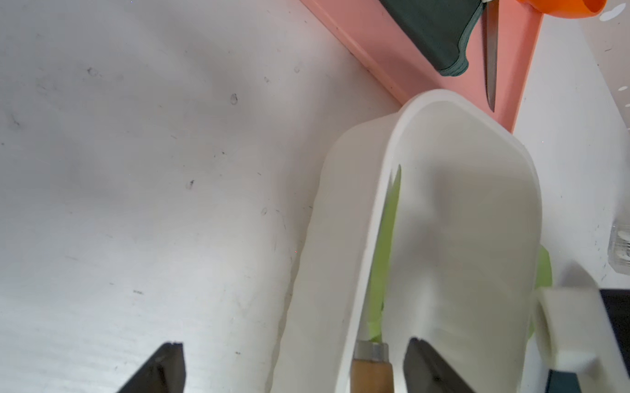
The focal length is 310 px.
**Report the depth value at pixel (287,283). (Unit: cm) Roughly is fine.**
~19 centimetres

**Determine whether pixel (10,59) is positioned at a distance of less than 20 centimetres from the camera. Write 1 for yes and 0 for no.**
1

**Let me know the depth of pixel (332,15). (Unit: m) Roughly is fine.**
~0.19 metres

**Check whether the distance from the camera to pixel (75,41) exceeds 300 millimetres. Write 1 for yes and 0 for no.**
0

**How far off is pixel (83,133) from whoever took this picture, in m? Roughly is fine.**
~0.12 metres

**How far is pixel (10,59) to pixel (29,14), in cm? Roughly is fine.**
~2 centimetres

